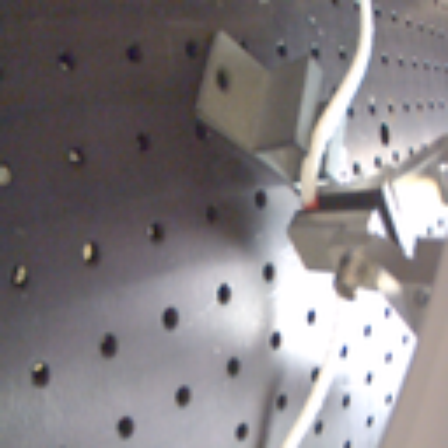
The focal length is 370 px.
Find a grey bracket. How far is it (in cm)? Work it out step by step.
Position in the image: (267, 113)
Edge pixels: (202, 90), (313, 123)
Apparent size = sqrt((313 - 202)^2 + (123 - 90)^2) = 116 px
Real size ≈ 4.2 cm
Distance = focal length * real size / apparent size = 370 * 4.2 / 116 = 13.4 cm
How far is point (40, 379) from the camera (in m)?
0.108
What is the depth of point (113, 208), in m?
0.118
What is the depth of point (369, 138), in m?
0.203
